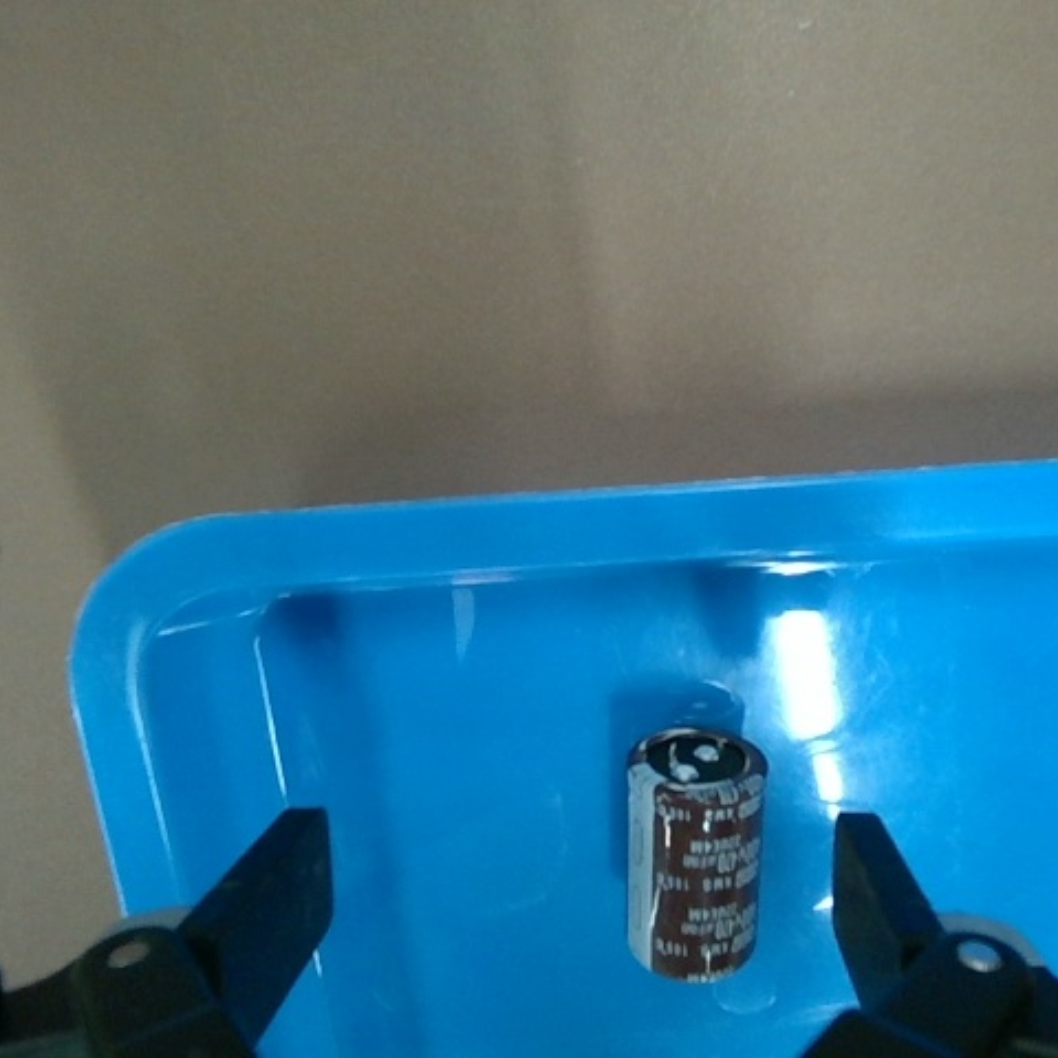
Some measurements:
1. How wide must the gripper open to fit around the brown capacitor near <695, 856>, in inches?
1.1
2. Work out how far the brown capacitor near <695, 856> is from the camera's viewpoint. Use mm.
172
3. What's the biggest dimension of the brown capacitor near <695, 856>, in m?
0.053
